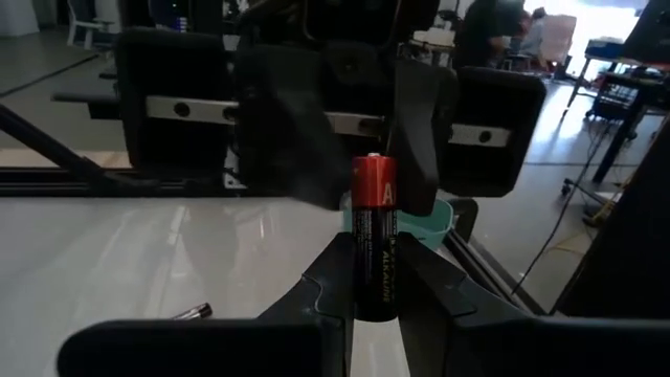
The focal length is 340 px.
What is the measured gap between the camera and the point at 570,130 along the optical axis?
415.4 centimetres

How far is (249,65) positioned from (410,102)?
0.06 meters

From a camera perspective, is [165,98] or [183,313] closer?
[165,98]

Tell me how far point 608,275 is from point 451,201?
1.16 metres

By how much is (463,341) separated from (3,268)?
505 millimetres

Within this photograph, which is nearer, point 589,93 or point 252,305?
point 252,305

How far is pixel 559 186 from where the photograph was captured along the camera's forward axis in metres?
2.87

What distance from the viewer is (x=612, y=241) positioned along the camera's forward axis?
1.25 metres

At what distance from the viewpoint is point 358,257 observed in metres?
0.09

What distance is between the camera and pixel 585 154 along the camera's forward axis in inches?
142.53

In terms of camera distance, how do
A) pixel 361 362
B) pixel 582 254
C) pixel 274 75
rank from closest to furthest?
pixel 274 75 → pixel 361 362 → pixel 582 254

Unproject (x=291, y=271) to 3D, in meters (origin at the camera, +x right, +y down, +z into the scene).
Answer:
(-0.057, 0.102, 0.428)

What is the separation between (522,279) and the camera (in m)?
1.75

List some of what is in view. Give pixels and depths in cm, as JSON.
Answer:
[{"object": "red-and-black battery", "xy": [374, 236], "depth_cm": 9.1}]

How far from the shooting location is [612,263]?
1264 millimetres

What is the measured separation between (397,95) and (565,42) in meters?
5.31

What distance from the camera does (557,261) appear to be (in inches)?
76.59

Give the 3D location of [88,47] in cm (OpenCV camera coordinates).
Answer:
(-247.9, -141.9, 336.2)
